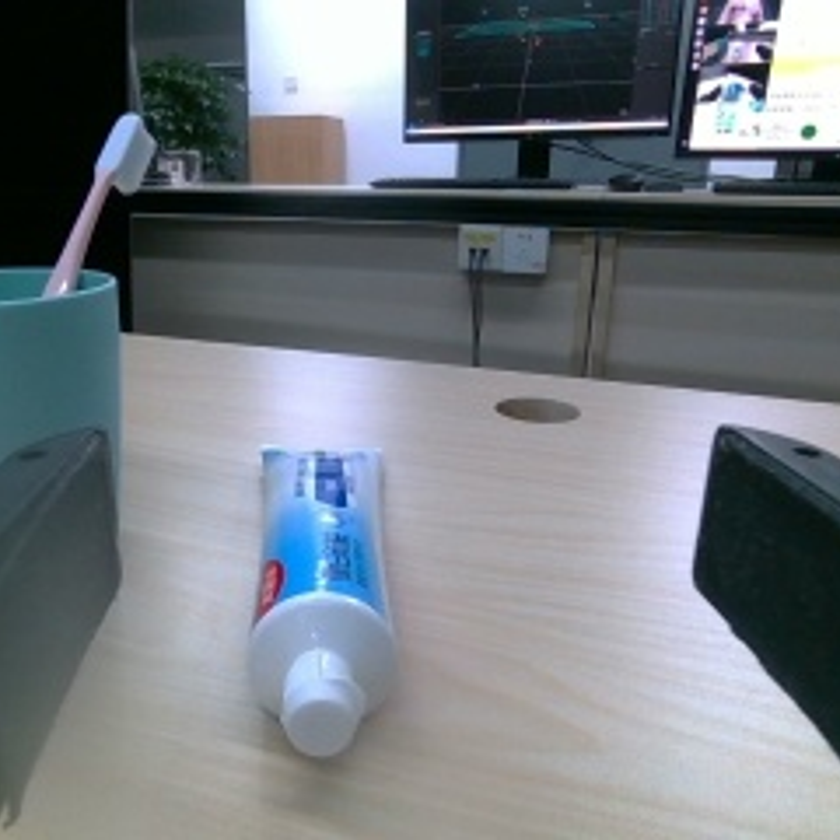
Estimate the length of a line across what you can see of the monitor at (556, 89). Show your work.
Physical size ≈ 58.5 cm
Endpoints: (404, 89), (673, 89)
Size in pixels = 673 - 404 = 269 px
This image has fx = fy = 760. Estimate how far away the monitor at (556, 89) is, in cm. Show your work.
Distance from the camera = focal length * physical size / size in pixels = 760 * 58.5 / 269 = 165.3 cm
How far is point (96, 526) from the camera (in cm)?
9.3
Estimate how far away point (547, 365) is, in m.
1.50
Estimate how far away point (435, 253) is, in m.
1.49
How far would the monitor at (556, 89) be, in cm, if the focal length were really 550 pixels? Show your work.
Distance from the camera = focal length * physical size / size in pixels = 550 * 58.5 / 269 = 119.6 cm
